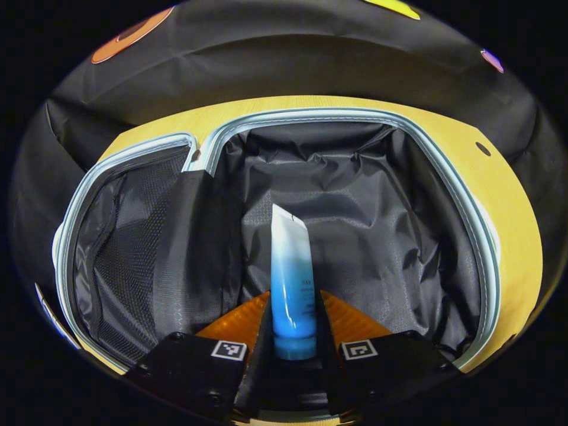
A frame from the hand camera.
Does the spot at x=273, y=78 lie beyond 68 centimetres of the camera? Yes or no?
No
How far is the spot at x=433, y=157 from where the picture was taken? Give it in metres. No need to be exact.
0.13
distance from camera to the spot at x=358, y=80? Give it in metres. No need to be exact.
0.27
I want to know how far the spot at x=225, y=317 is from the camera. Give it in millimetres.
95
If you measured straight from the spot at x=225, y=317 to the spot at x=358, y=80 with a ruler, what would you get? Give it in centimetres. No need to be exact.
46
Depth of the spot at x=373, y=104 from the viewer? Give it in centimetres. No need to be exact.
30
